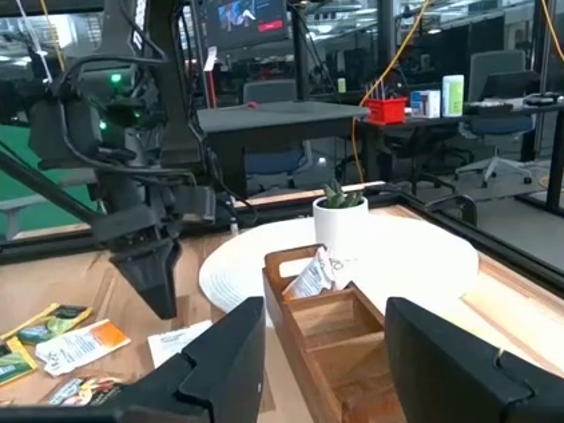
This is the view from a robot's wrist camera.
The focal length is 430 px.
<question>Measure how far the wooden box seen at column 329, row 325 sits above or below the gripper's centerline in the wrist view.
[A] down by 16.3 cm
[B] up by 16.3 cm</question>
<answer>[A]</answer>
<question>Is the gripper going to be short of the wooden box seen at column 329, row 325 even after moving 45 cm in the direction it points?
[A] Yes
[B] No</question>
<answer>[B]</answer>
